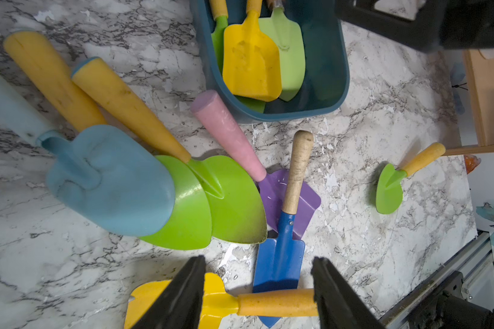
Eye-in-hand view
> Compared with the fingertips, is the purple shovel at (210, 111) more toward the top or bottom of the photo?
Top.
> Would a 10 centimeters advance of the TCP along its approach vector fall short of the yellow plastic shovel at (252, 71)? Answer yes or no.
Yes.
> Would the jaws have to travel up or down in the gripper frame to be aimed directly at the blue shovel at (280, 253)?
Down.
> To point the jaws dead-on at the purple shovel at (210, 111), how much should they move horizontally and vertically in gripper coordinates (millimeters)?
Left by 37 millimeters, up by 44 millimeters.
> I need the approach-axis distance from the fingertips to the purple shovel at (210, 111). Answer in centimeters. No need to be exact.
9 centimeters.
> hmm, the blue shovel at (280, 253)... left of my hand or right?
Right.
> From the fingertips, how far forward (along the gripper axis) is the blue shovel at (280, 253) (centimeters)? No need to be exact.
10 centimeters.
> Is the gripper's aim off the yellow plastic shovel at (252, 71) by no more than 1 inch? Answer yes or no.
No.
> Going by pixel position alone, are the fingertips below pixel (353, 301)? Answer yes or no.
No.
